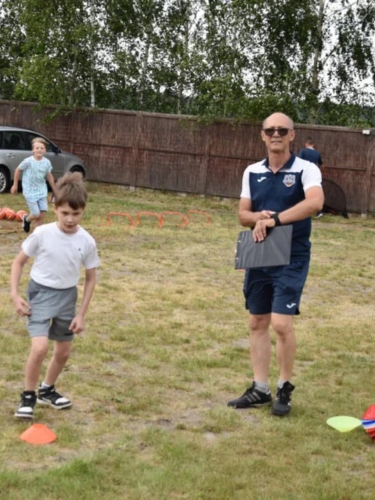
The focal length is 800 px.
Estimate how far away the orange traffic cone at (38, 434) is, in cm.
479.3
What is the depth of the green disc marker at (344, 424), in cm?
528.9
